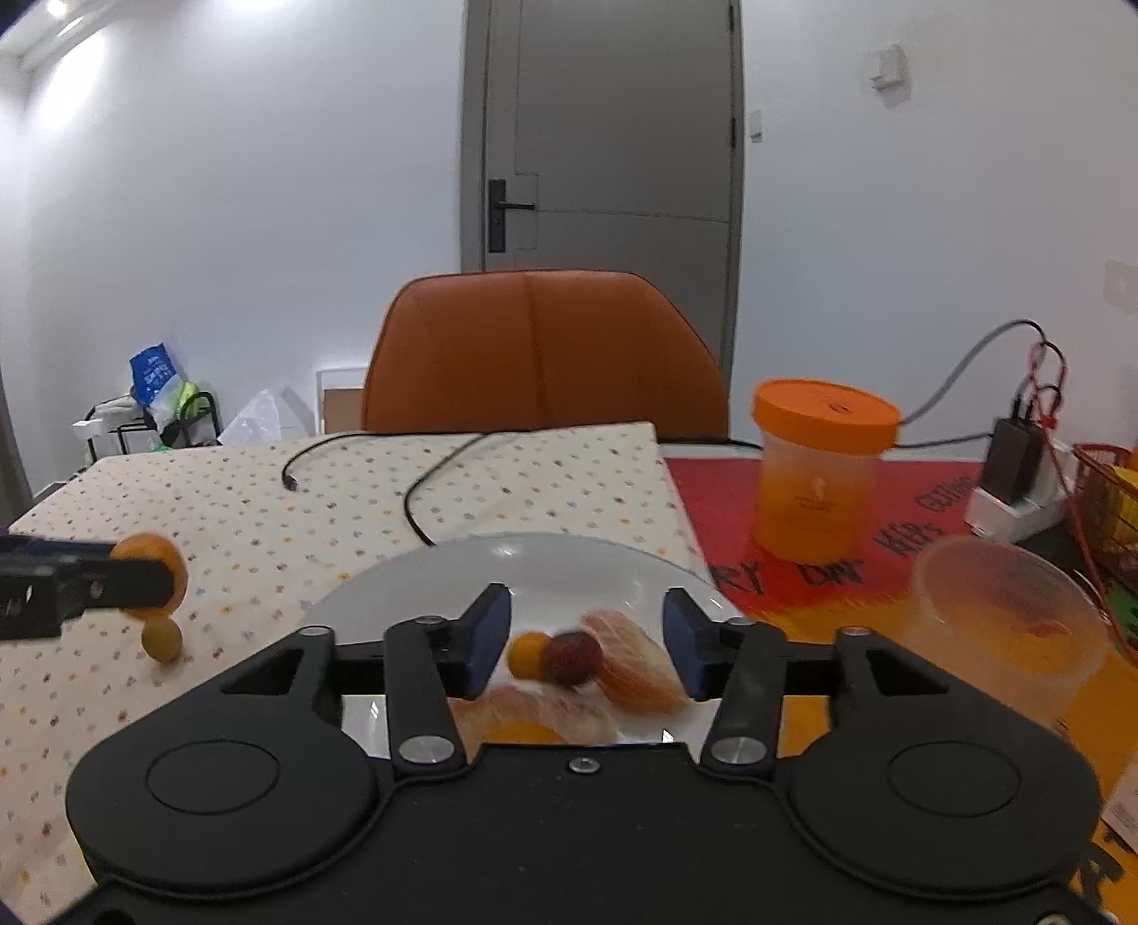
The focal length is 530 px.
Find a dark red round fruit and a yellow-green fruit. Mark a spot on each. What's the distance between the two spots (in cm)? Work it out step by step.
Dark red round fruit: at (570, 657), depth ≈ 20.3 cm
Yellow-green fruit: at (160, 634), depth ≈ 20.7 cm
Gap in the image plane ≈ 22.3 cm
Depth gap = 20.7 − 20.3 = 0.4 cm
Total distance = √(gap in the image plane² + depth gap²) = √(22.3² + 0.4²) = 22.3 cm
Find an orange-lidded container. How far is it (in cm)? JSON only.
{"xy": [827, 435], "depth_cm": 28.1}
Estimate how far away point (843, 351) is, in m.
1.005
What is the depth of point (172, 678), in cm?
20.2
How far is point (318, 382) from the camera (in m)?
1.598
